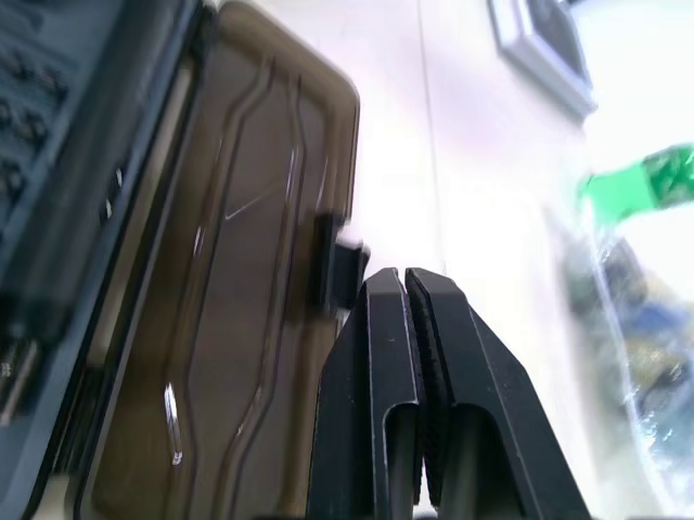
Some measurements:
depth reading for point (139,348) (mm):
131
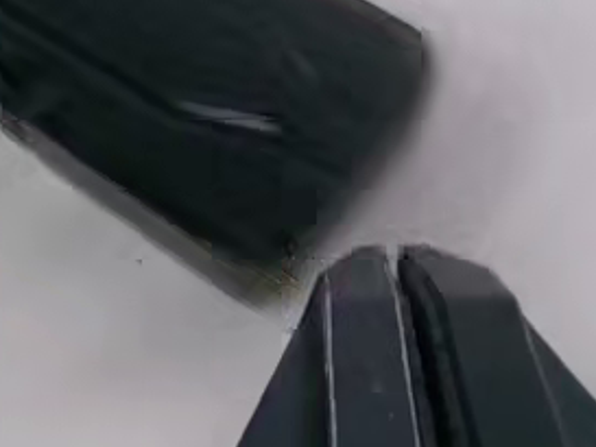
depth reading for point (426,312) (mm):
76
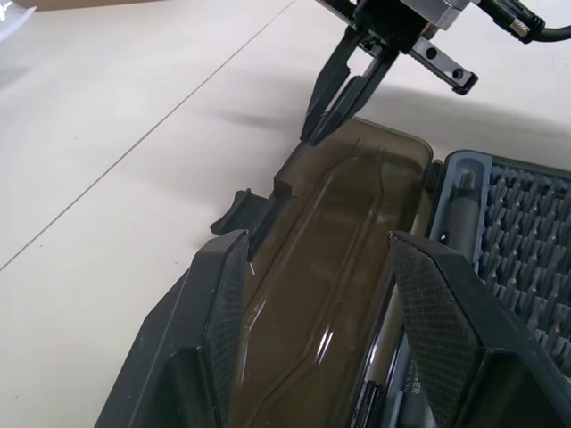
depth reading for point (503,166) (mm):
214
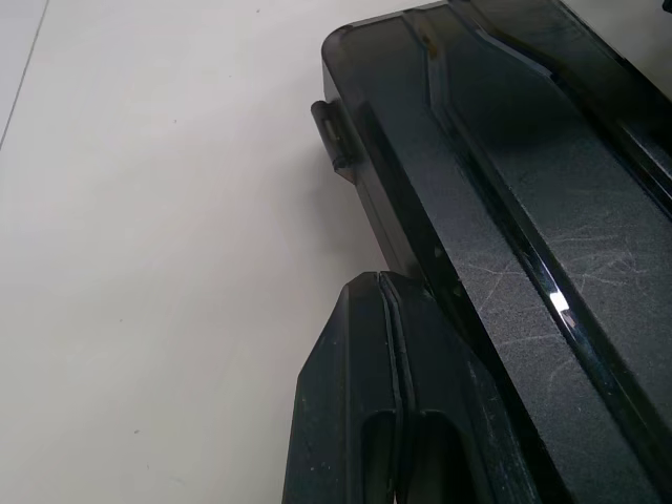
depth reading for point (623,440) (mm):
65
